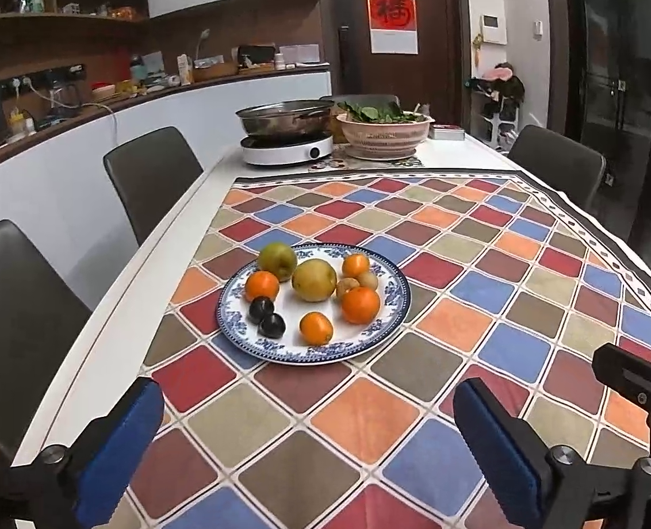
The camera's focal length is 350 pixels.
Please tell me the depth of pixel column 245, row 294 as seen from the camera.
40.6 centimetres
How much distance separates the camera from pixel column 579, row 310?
35.2 centimetres
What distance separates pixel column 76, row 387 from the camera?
29.3 centimetres
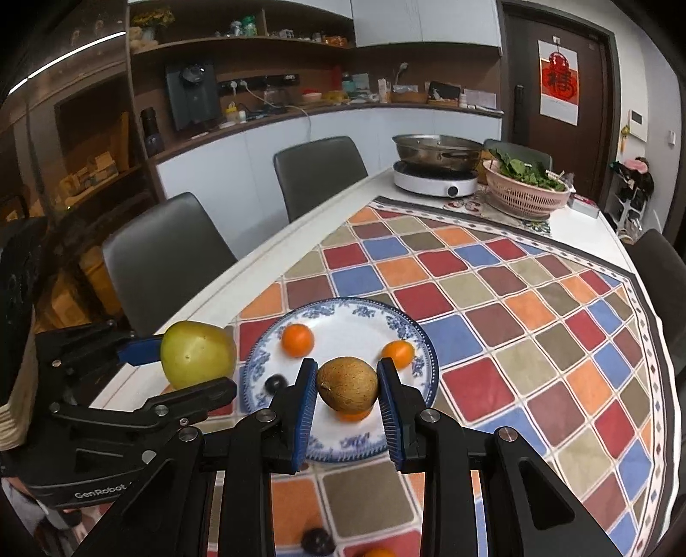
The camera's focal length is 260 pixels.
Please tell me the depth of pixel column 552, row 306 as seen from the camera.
31.8 centimetres
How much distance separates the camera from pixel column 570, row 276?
36.6 centimetres
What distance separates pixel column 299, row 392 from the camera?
9.1 centimetres
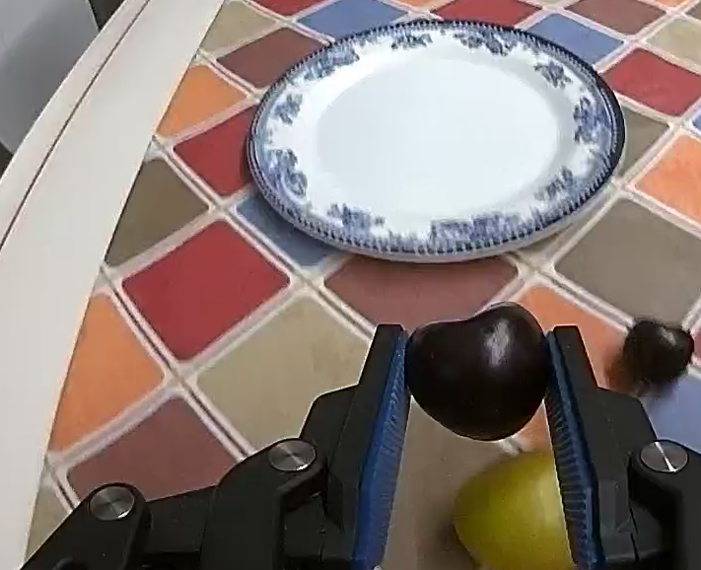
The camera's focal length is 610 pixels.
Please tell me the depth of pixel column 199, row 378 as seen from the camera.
26.2 centimetres
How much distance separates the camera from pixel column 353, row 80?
37.8 centimetres
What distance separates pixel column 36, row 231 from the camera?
33.5 centimetres
